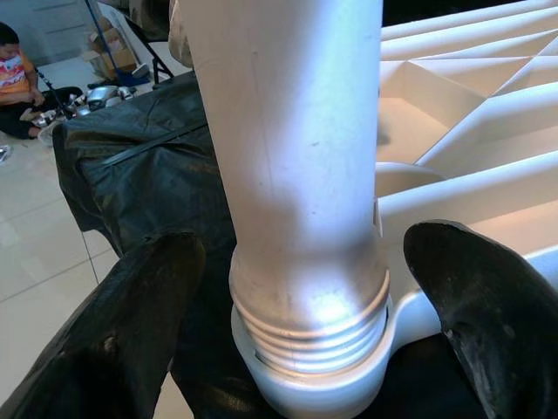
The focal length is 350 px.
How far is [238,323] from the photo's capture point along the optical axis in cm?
10.9

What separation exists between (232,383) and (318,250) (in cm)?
6.5

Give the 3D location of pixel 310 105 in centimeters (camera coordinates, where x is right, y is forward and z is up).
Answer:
(0.6, 6.8, 1.9)

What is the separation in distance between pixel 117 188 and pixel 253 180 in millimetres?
214

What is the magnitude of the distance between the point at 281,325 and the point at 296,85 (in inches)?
2.41

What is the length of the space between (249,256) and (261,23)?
56mm

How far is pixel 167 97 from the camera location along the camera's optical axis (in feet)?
1.244

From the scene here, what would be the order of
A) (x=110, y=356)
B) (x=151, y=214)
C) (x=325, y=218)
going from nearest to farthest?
(x=110, y=356) → (x=325, y=218) → (x=151, y=214)

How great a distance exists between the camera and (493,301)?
2.67 inches

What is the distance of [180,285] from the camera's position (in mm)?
85

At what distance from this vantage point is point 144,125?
337 mm

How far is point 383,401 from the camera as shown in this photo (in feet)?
0.364

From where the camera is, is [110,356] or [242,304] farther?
[242,304]

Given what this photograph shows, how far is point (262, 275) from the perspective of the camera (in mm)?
94

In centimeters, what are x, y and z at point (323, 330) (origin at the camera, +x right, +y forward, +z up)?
(1.2, 9.2, -3.2)

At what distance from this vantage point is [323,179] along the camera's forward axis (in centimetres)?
7.6

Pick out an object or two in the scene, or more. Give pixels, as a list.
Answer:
- person [17,79]

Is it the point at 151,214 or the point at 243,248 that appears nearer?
the point at 243,248
